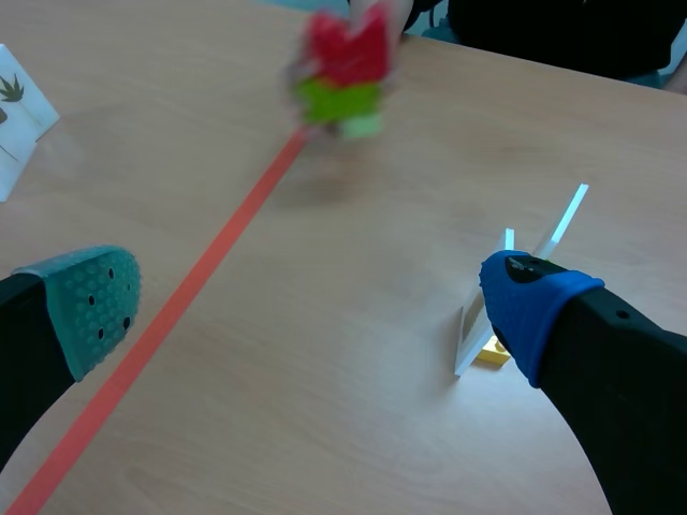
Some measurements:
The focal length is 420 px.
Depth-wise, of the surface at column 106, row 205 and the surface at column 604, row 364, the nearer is the surface at column 604, row 364.
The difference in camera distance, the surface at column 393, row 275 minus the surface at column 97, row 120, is -0.118 meters.
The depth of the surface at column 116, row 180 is 0.454 meters.
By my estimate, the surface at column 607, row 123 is 0.510 meters from the camera.
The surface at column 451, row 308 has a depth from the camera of 0.373 meters.
